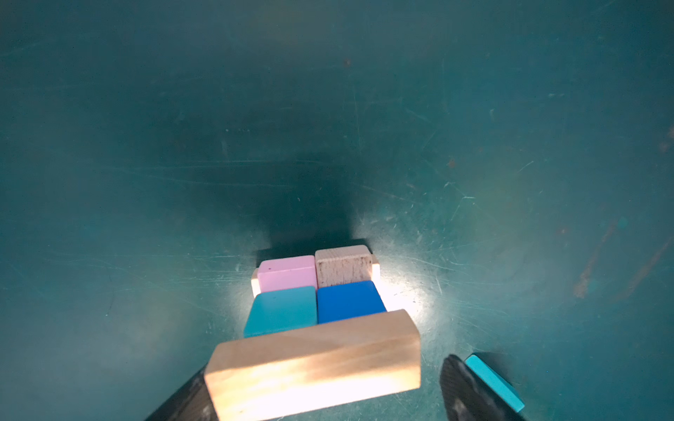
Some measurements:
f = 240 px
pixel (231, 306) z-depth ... 16 centimetres
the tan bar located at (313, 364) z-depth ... 8 centimetres
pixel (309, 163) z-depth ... 14 centimetres
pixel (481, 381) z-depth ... 8 centimetres
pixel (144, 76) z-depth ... 12 centimetres
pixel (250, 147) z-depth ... 13 centimetres
